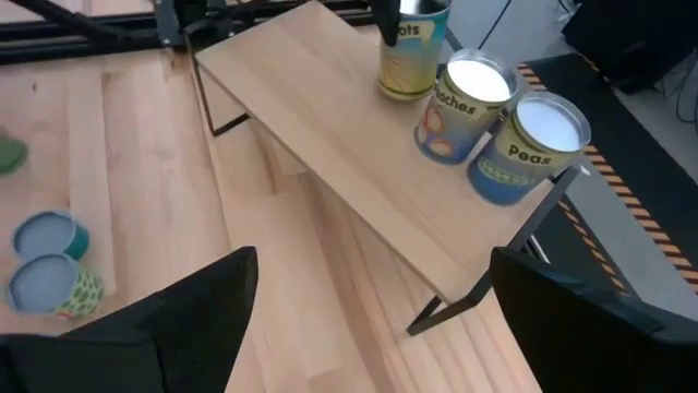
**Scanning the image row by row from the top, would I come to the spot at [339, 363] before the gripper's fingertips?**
no

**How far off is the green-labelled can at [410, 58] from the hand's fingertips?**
311 millimetres

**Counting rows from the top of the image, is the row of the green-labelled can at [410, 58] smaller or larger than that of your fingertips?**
smaller

